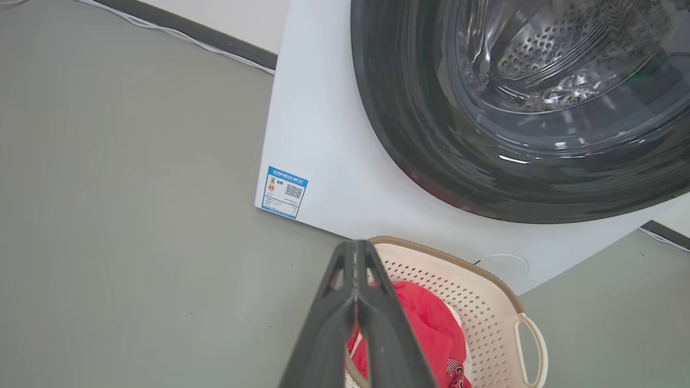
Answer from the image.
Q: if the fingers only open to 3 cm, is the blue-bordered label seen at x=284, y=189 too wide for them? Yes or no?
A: Yes
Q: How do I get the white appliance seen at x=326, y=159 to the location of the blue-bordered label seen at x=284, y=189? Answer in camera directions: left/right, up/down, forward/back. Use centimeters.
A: Left: 8.0 cm; down: 4.0 cm; forward: 5.9 cm
